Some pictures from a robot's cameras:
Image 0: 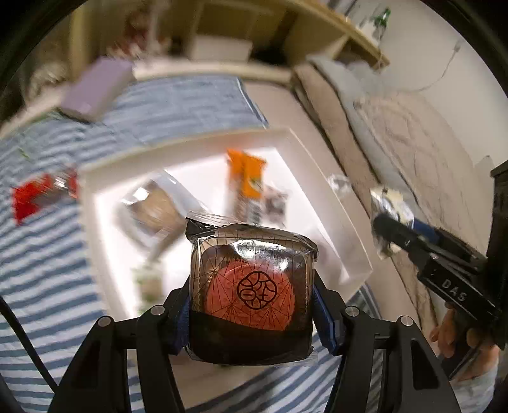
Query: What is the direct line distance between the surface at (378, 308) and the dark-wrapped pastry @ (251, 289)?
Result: Roughly 0.351 m in a straight line.
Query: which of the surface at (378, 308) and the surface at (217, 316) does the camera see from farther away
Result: The surface at (378, 308), I'd say.
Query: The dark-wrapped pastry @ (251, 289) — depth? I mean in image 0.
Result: Close to 0.088 m.
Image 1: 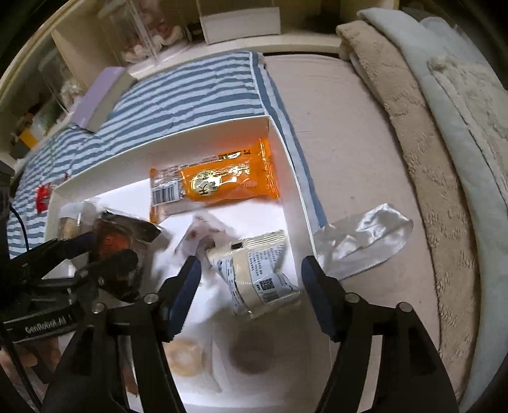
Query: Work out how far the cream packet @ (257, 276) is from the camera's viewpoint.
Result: Estimated at 0.137 m.
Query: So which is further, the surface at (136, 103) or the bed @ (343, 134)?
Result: The surface at (136, 103) is further away.
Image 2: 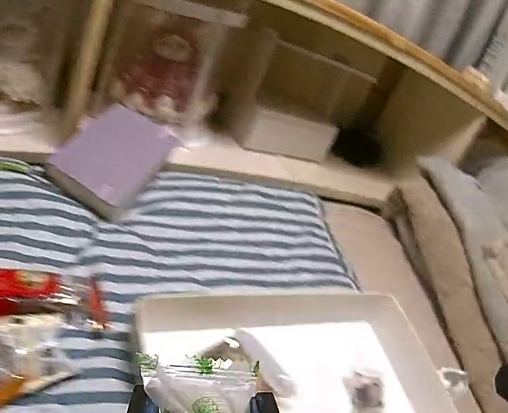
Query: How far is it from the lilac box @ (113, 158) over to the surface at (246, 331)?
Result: Approximately 0.250 m.
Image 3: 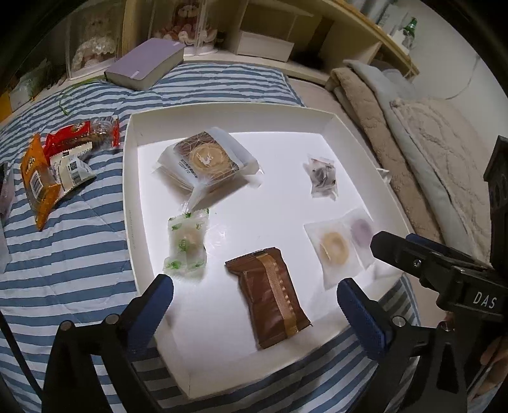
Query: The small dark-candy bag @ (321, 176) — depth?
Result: 0.246 m, roughly.
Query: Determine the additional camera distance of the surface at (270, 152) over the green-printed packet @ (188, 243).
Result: Roughly 0.085 m.
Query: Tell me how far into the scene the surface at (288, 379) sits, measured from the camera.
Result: About 0.139 m.
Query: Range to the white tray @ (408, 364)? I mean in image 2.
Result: It's about 0.469 m away.
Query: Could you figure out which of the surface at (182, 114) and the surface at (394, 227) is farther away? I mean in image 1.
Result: The farther one is the surface at (182, 114).
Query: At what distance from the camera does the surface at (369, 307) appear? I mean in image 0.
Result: Somewhere near 0.283 m.
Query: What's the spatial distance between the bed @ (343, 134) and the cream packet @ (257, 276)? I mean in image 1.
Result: I'd say 0.198 m.
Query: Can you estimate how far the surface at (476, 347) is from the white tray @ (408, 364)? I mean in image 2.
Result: Looks like 0.181 m.
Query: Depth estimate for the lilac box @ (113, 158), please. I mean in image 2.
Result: It's about 0.486 m away.
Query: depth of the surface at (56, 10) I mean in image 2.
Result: About 0.477 m.
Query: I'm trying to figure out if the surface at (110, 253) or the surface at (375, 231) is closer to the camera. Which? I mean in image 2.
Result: Looks like the surface at (110, 253).
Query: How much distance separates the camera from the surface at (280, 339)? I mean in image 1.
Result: I'd estimate 0.134 m.
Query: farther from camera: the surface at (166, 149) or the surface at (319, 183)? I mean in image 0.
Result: Farther: the surface at (319, 183)
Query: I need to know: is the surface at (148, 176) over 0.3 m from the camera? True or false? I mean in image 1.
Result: False.
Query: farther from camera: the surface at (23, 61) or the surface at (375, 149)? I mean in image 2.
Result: The surface at (375, 149), by depth.
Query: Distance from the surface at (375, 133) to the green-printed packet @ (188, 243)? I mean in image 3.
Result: 0.455 m
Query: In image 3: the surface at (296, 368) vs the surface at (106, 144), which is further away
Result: Probably the surface at (106, 144).
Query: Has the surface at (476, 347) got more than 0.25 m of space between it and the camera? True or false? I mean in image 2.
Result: True.
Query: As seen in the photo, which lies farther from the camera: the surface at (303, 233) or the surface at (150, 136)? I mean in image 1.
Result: The surface at (150, 136), by depth.
